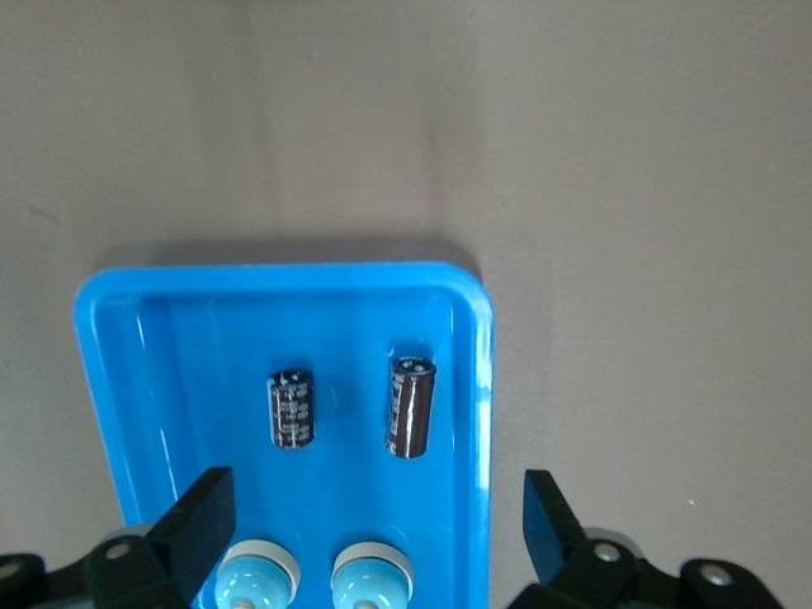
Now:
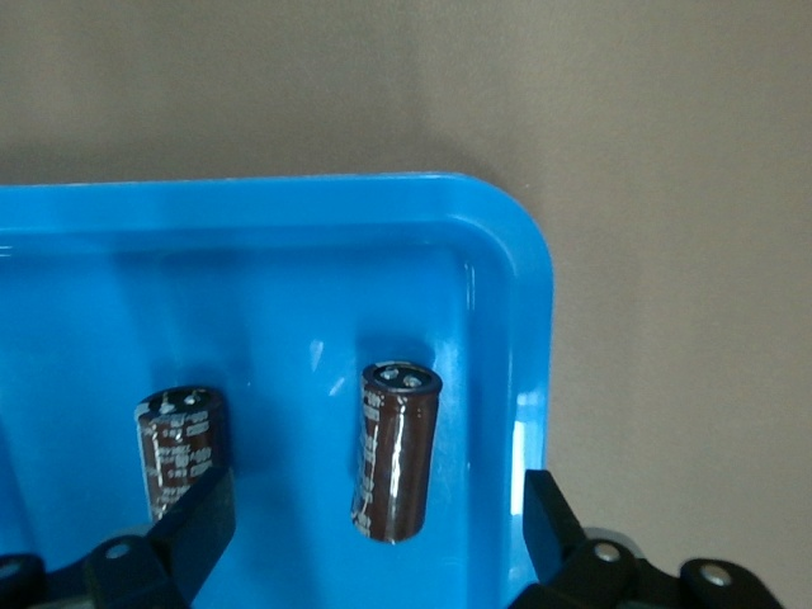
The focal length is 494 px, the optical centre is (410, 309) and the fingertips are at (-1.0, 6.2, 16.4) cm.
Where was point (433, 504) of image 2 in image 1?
[432, 436]
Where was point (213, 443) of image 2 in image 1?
[309, 401]
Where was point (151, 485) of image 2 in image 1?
[274, 422]
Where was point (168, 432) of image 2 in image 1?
[287, 394]
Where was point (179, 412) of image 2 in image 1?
[291, 384]
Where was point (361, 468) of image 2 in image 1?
[391, 416]
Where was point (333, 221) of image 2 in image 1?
[377, 288]
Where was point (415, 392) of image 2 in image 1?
[421, 374]
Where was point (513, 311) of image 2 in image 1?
[472, 335]
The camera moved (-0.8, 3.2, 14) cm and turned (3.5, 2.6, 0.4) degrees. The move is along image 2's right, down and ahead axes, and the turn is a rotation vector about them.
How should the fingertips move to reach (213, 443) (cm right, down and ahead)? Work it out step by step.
Same point in image 1: (309, 401)
Lens distortion: small
Without the rotation = (309, 401) rotated by (-3.5, -2.6, -0.4) degrees = (285, 435)
Parallax in x = 285 - 213 = 72 px
Pixels from centre = 285 - 410 = -125 px
Depth = (focal length * move right - pixels from centre * move ahead) / parallax = (494 * (-0.8) - (-125) * 14) / 72 = (-395.2 - (-1750)) / 72 = 1354.8 / 72 = 18.8 cm
Right of the camera = (x - centre x) * depth / focal length = (213 - 410) * 18.8 / 494 = -7.5 cm
Down from the camera = (y - centre y) * depth / focal length = (443 - 309) * 18.8 / 494 = 5.1 cm
Offset = (right, down, depth) - fingertips = (-7.5, 5.1, 18.8) - (-1.0, 6.2, 16.4) = (-6.5, -1.1, 2.4) cm
Is that point where the fingertips would close? no
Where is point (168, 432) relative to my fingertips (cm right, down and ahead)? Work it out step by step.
Same point in image 1: (287, 394)
Lens distortion: small
Without the rotation = (287, 394) rotated by (-3.5, -2.6, -0.4) degrees = (262, 428)
Parallax in x = 262 - 168 = 94 px
Pixels from centre = 262 - 410 = -148 px
Depth = (focal length * move right - pixels from centre * move ahead) / parallax = (494 * (-0.8) - (-148) * 14) / 94 = (-395.2 - (-2072)) / 94 = 1676.8 / 94 = 17.8 cm
Right of the camera = (x - centre x) * depth / focal length = (168 - 410) * 17.8 / 494 = -8.7 cm
Down from the camera = (y - centre y) * depth / focal length = (432 - 309) * 17.8 / 494 = 4.4 cm
Offset = (right, down, depth) - fingertips = (-8.7, 4.4, 17.8) - (-1.0, 6.2, 16.4) = (-7.7, -1.8, 1.4) cm
Is that point where the fingertips would close? no
